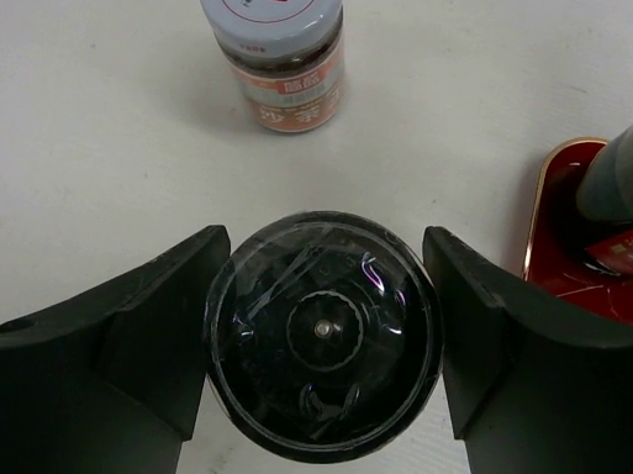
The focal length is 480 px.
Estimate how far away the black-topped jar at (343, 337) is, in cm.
11.3
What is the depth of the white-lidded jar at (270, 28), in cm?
20.4
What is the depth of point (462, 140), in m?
0.28
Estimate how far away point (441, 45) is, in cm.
30.0
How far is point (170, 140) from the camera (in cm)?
28.3
